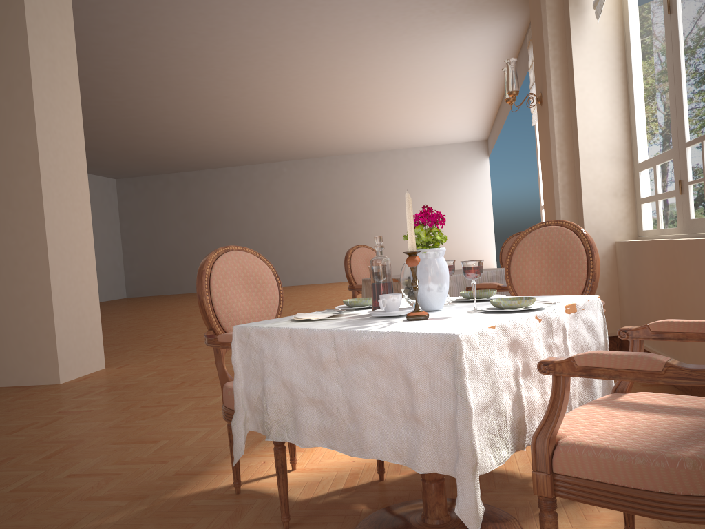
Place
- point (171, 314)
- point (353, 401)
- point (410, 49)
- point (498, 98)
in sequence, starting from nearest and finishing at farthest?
1. point (353, 401)
2. point (410, 49)
3. point (171, 314)
4. point (498, 98)

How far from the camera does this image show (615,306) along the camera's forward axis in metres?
4.30

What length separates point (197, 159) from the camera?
1795 cm

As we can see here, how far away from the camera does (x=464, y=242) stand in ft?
61.6

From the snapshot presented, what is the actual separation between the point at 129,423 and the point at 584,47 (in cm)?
385

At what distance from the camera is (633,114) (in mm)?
4135

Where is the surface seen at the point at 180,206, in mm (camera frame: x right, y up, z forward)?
(-5700, 2168, 20177)

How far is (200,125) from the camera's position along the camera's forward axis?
44.7 ft

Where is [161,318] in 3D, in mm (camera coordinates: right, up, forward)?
(-3360, -820, 10738)

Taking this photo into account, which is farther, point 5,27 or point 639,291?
point 5,27

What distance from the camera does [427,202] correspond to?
62.0 feet

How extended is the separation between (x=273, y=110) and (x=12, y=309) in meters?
8.76

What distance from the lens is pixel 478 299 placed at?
188cm

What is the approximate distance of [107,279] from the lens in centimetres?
1956

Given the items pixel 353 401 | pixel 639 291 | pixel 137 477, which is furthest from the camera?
pixel 639 291

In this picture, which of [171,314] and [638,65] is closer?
[638,65]

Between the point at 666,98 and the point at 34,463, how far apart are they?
3.89m

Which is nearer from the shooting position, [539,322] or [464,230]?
[539,322]

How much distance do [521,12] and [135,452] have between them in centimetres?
786

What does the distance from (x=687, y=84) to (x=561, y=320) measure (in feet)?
7.69

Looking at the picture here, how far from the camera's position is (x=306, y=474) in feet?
7.97

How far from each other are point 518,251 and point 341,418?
4.39 ft

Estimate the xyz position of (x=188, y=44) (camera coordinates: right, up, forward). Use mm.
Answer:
(-2315, 3219, 8642)
